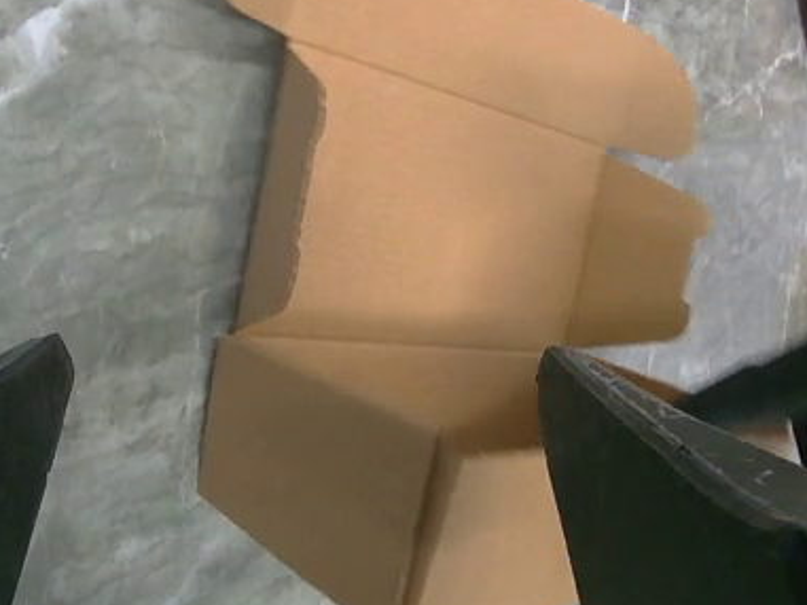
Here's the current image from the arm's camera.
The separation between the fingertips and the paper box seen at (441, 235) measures 6.0 in.
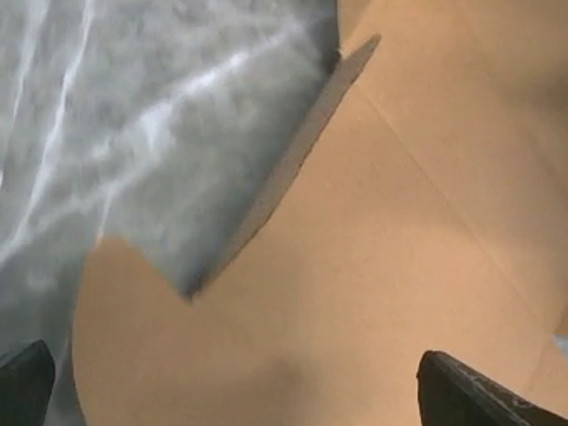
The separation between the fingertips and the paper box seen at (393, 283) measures 4.3 in.
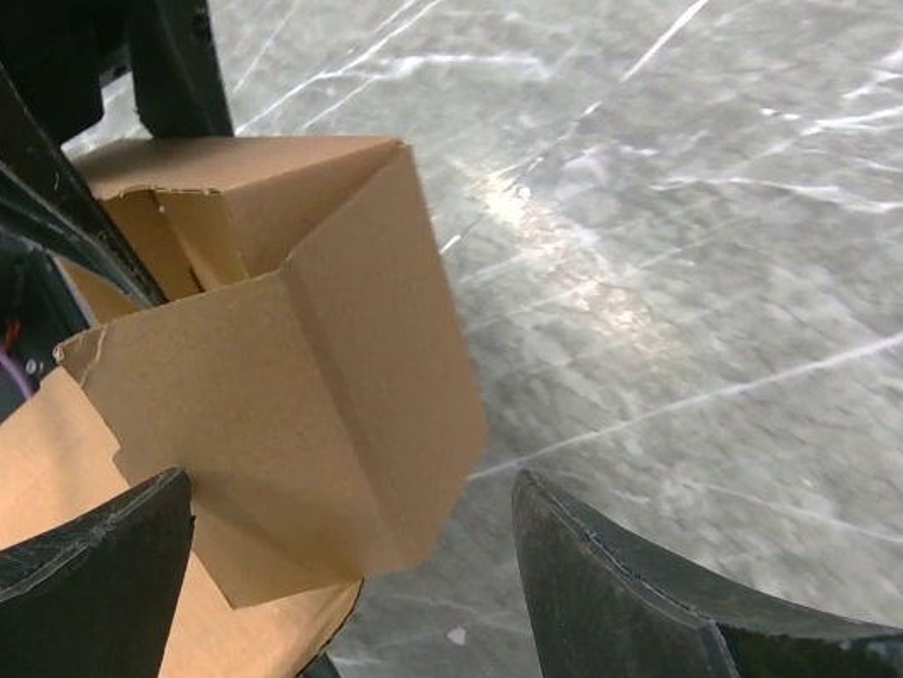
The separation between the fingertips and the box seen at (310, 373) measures 1.1 in.
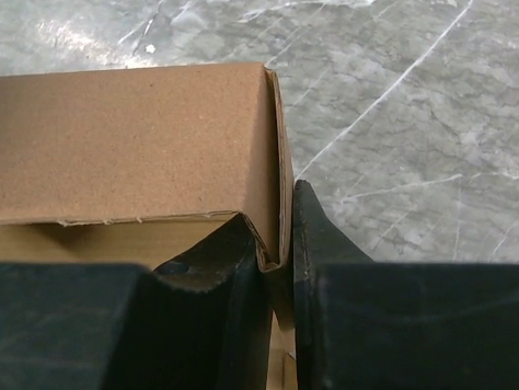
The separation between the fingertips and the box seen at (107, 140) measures 2.7 in.
